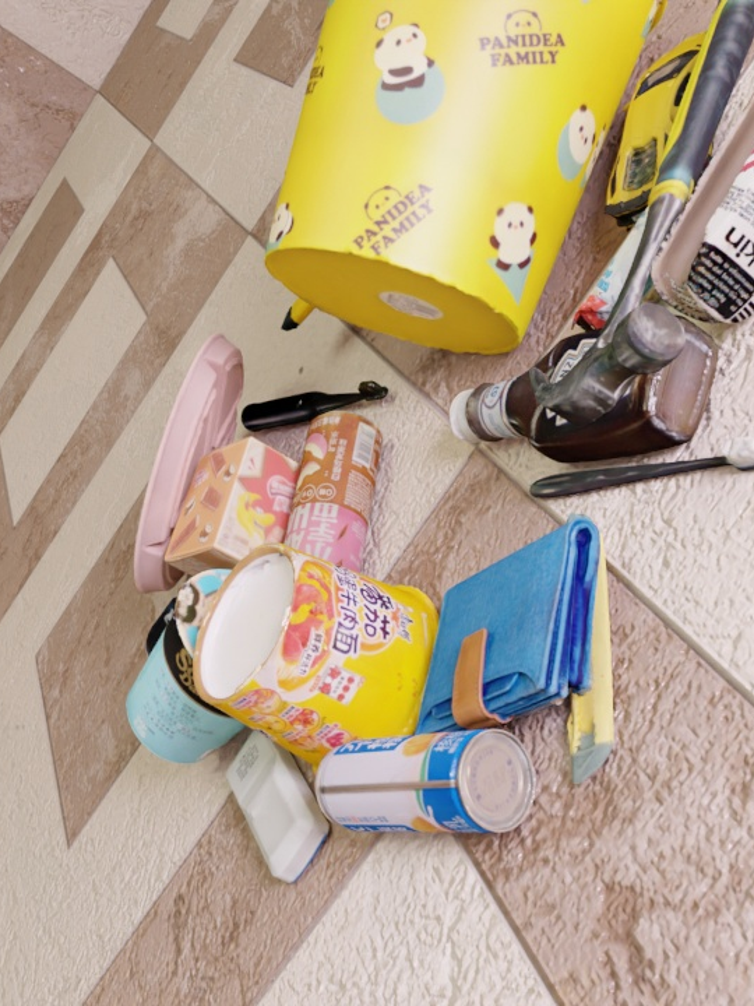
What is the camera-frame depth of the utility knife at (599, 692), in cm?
68.7
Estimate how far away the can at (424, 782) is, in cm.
71.1
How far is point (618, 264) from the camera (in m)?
0.76
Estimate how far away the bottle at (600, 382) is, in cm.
77.0
